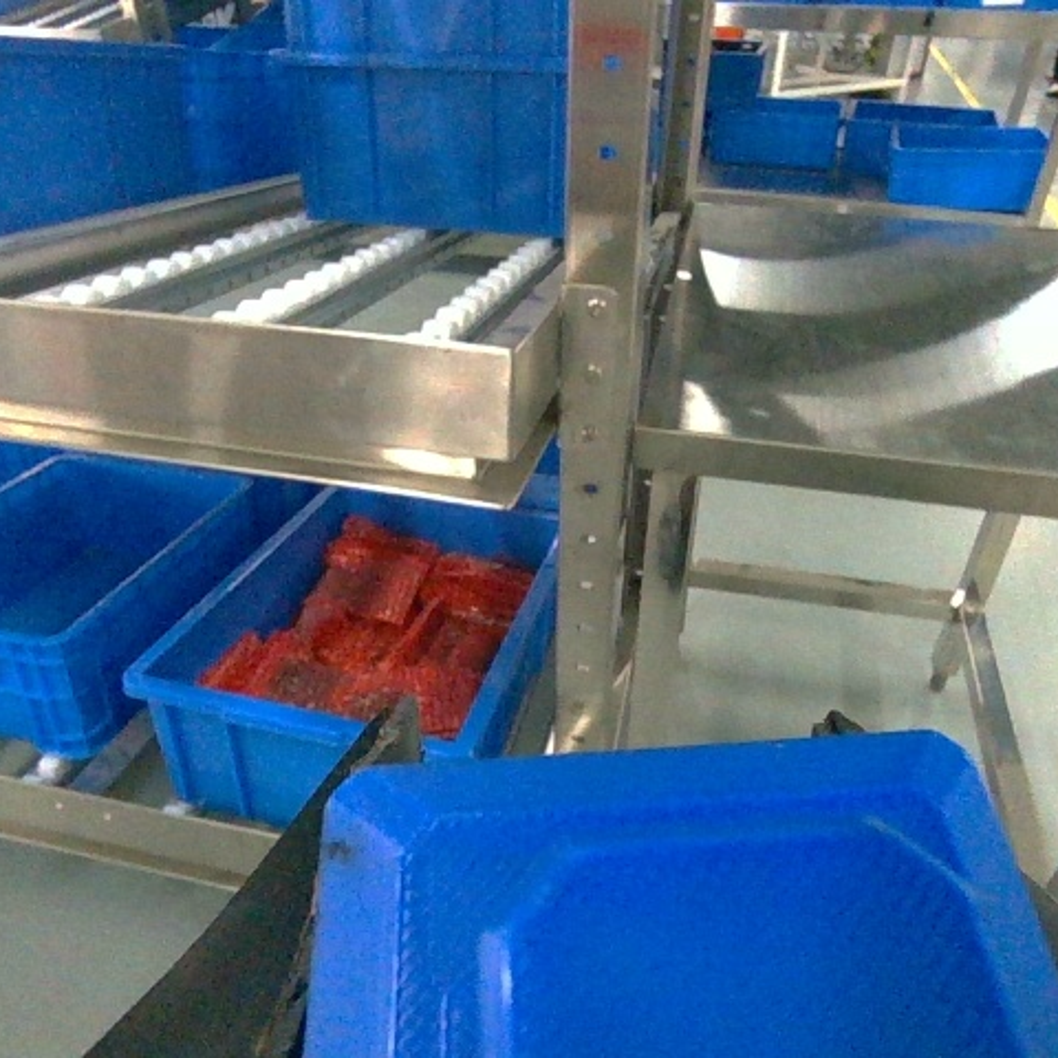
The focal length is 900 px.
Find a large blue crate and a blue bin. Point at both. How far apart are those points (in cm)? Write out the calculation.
Large blue crate: pixel (814, 898), depth ~ 6.1 cm
Blue bin: pixel (250, 759), depth ~ 86.0 cm
Gap in the image plane ~ 34.3 cm
Depth gap = 86.0 - 6.1 = 79.9 cm
Straight-line distance = sqrt(gap in the image plane**2 + depth gap**2) = sqrt(34.3**2 + 79.9**2) = 87.0 cm
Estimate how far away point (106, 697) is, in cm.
97.6
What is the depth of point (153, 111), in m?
0.92
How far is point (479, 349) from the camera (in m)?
0.50
